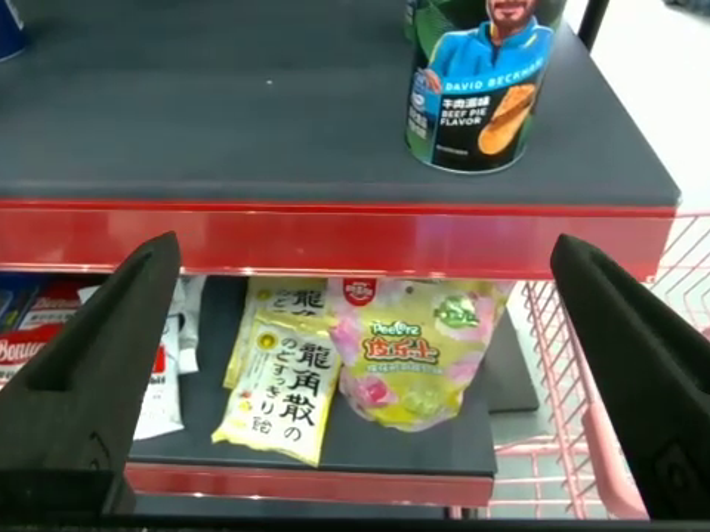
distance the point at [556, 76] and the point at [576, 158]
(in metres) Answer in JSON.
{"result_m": 0.096}
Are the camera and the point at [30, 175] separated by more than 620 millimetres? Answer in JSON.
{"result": false}
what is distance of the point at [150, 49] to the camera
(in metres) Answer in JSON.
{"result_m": 0.376}
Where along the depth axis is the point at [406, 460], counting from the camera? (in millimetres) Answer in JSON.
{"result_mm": 579}
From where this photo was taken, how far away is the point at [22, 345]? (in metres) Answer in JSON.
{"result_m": 0.624}
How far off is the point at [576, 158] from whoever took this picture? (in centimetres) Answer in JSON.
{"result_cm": 26.7}
